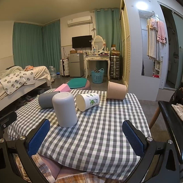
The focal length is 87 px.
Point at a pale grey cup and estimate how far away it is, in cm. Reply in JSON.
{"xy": [64, 110], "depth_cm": 24.3}
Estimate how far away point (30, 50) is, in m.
2.56
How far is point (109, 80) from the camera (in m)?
2.38
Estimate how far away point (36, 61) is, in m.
3.00
